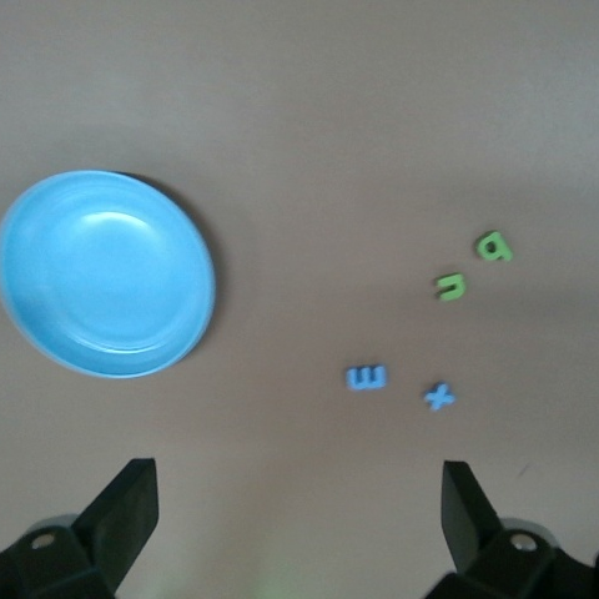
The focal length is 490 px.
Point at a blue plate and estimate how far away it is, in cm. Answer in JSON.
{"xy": [105, 275], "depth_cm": 46.5}
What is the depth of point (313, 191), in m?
0.447
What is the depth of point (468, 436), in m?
0.528
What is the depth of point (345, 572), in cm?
58.8
